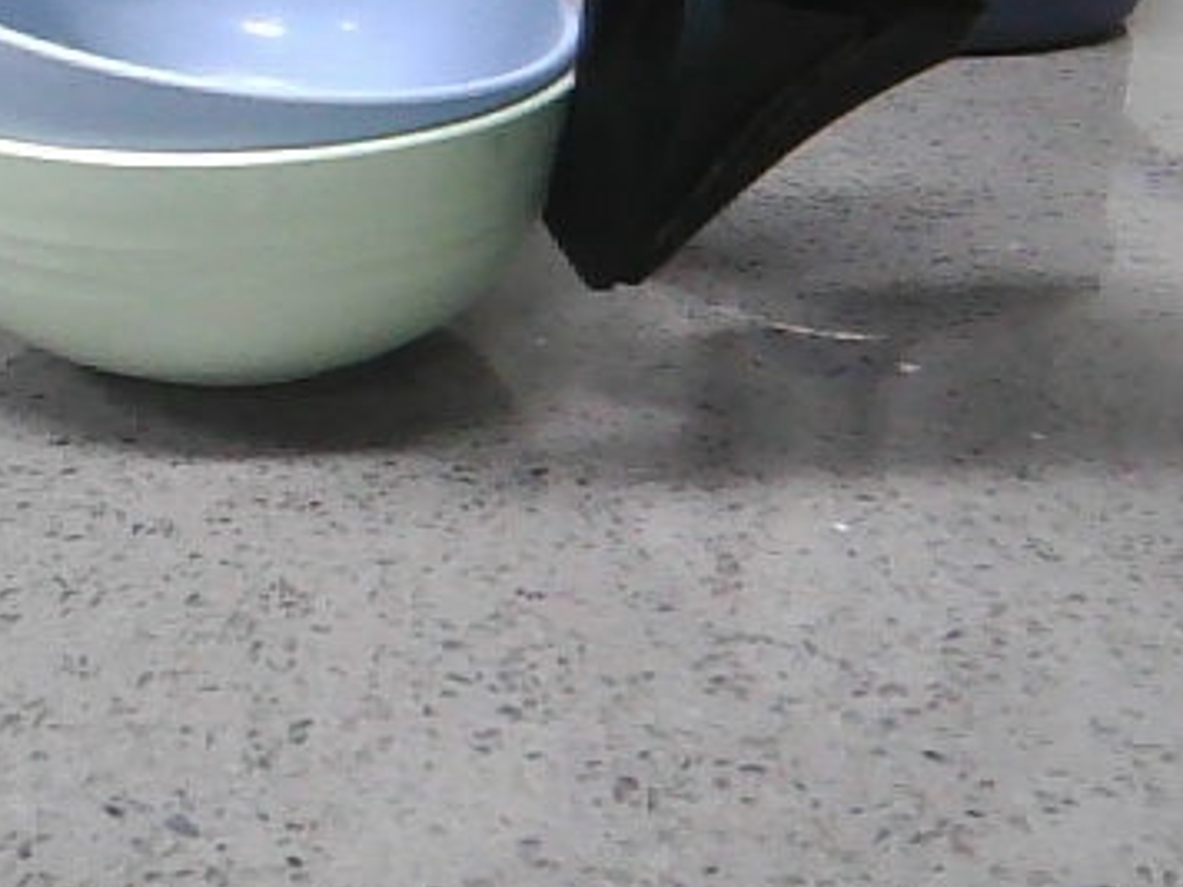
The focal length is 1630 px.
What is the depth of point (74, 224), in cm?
24.8
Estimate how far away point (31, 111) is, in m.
0.24
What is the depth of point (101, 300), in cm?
25.7
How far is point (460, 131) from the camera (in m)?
0.26
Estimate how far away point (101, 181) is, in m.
0.24
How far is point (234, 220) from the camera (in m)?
0.25
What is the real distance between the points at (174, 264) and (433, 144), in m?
0.04
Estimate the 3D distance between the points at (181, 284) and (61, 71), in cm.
3.7
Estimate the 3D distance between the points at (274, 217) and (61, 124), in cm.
3.4
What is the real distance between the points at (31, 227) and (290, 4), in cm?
12.6
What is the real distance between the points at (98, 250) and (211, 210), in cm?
2.0
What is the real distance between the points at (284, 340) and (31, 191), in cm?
4.7
